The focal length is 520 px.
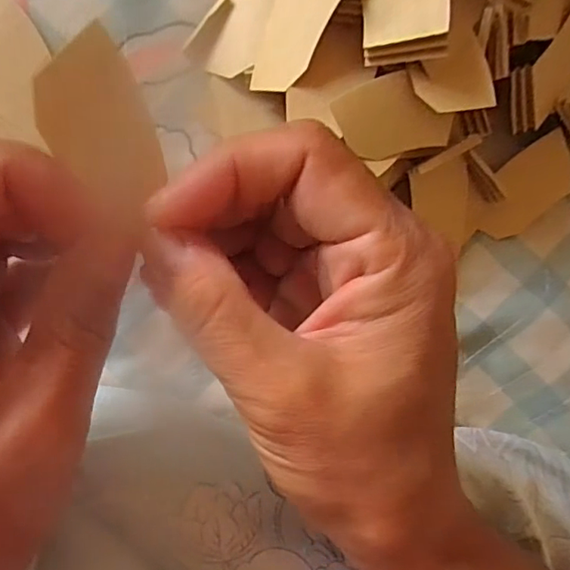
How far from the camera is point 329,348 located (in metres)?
0.13

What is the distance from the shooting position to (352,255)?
0.14m

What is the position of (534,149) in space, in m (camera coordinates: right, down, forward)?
(0.096, -0.050, 0.243)

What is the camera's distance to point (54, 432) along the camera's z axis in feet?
0.39

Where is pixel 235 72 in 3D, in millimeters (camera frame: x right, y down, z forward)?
(-22, -80, 221)

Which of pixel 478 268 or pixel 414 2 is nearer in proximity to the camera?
pixel 414 2

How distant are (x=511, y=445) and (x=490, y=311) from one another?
0.06m

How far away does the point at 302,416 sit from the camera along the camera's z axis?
12.5 centimetres

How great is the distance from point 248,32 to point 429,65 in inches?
2.71

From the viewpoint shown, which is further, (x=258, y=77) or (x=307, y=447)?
(x=258, y=77)

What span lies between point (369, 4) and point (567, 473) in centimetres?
20.0

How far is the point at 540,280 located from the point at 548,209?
0.03 metres

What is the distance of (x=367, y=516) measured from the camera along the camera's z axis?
12.8 cm

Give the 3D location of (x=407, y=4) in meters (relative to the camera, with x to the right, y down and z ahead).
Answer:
(0.036, -0.087, 0.197)

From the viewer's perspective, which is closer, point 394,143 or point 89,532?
point 89,532

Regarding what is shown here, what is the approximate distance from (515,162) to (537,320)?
0.07m

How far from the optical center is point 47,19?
0.723 ft

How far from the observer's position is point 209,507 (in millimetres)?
176

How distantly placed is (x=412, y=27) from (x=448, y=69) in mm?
21

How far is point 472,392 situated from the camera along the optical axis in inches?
9.82

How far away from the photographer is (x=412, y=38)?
0.642ft

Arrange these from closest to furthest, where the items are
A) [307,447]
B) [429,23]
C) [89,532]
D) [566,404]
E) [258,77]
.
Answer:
[307,447], [89,532], [429,23], [258,77], [566,404]

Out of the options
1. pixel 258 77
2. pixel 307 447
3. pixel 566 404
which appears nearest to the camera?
pixel 307 447
